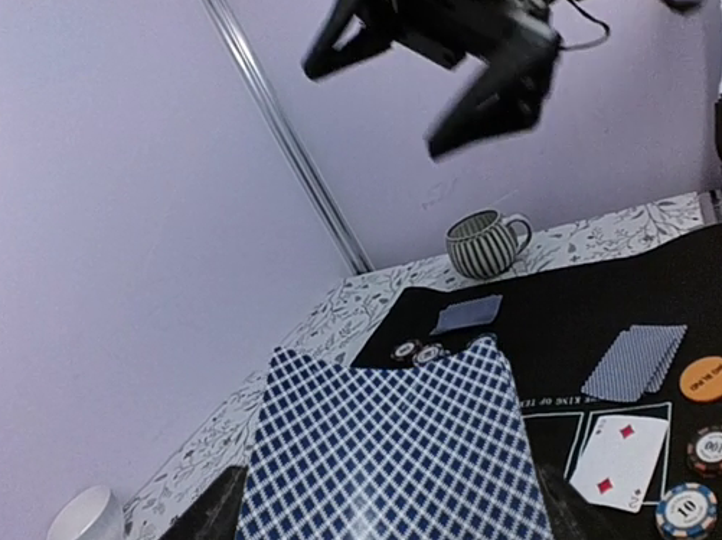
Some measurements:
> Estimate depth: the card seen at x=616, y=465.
12.2 inches.
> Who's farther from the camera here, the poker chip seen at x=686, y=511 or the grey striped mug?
The grey striped mug.
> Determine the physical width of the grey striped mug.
5.0 inches.
